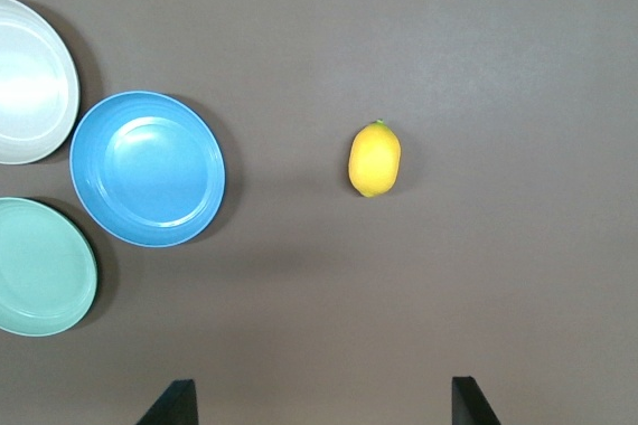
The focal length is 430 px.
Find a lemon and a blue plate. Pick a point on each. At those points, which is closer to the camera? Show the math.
Lemon: at (375, 157), depth ≈ 50.3 cm
Blue plate: at (146, 157), depth ≈ 56.9 cm
Depths: 50.3 < 56.9
Answer: lemon
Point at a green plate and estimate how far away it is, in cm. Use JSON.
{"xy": [44, 261], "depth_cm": 60.5}
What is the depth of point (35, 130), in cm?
56.2
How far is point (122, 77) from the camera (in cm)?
55.3
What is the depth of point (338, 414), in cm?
66.0
